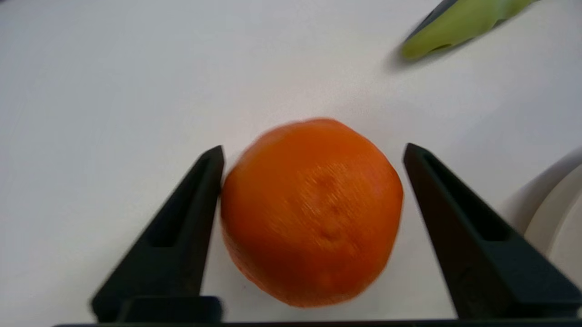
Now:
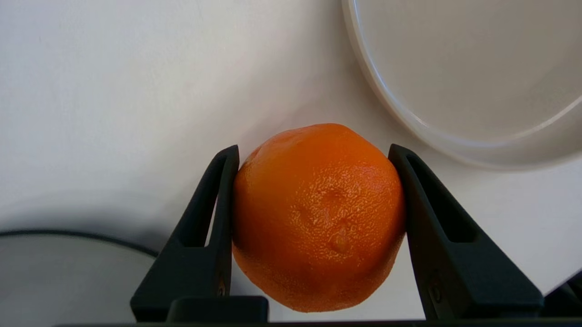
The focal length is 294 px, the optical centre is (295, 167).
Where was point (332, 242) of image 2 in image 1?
moved
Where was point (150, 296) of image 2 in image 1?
on the gripper
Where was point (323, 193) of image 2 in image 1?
moved
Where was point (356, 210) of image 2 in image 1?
moved
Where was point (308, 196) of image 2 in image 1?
moved
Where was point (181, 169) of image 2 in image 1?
out of view
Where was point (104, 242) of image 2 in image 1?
out of view
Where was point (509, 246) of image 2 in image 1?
out of view
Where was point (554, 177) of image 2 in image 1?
out of view
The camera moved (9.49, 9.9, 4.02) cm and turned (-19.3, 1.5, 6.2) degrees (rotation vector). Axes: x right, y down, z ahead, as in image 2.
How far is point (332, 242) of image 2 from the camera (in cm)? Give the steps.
In image 1: it moved, so can't triangulate
Depth by eye ~ 8.7 cm
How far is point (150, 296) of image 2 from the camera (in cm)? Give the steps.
In image 1: it moves with the camera, so can't triangulate
Depth by eye ~ 6.5 cm
